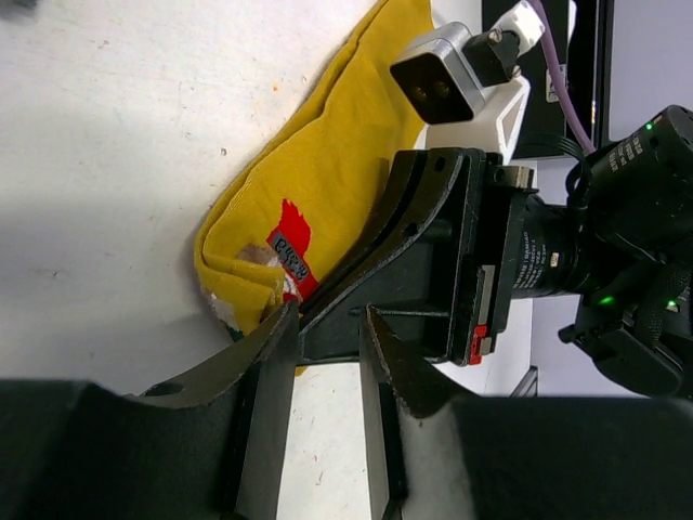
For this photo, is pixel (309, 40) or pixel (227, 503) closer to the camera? Pixel (227, 503).
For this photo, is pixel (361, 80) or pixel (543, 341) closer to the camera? Pixel (361, 80).
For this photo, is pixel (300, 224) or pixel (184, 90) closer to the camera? Pixel (184, 90).
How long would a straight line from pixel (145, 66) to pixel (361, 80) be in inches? About 4.8 inches.
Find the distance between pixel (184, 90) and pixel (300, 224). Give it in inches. About 2.9 inches.
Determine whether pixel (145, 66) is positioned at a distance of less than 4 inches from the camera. No.
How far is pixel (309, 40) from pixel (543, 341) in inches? About 26.5 inches.
